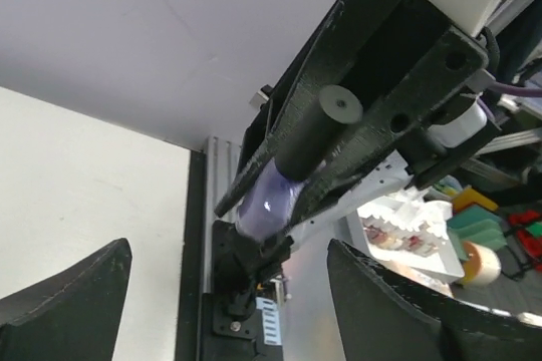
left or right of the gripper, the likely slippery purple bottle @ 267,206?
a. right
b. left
a. right
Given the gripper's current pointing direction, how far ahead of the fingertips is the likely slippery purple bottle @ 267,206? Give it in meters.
0.011 meters.
